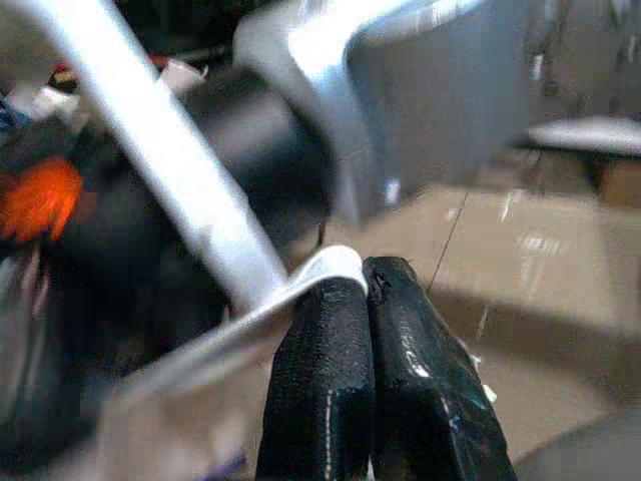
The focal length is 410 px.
### What is the depth value of the spot at pixel (x=365, y=330)? (Unit: millimetres)
68 mm

### Checking: how far is the spot at pixel (x=365, y=330) from the spot at pixel (x=329, y=324)? (Unit: millimetres)
6 mm

### Checking: how far is the spot at pixel (x=484, y=405) from my camera right now? (Unit: millimetres)
60 mm

### Distance of the spot at pixel (x=484, y=405) relative to the spot at pixel (x=336, y=375)? (Unit: millimetres)
22 mm

### The spot at pixel (x=329, y=324) — depth? (Unit: millimetres)
67 mm

